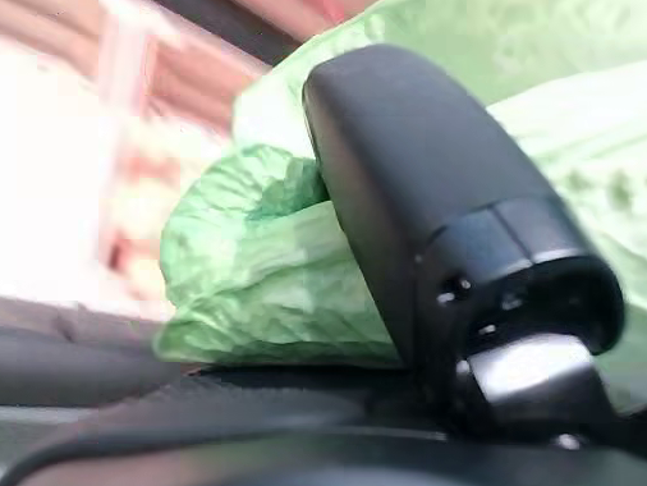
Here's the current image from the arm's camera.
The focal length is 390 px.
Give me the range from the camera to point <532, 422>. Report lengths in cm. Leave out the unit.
5.3

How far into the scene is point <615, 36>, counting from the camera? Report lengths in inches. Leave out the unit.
4.0

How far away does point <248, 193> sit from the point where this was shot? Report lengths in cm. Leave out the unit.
11.5

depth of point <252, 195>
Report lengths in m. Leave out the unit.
0.115

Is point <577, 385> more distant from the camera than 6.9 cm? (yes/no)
No.

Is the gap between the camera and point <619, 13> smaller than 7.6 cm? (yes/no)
No.

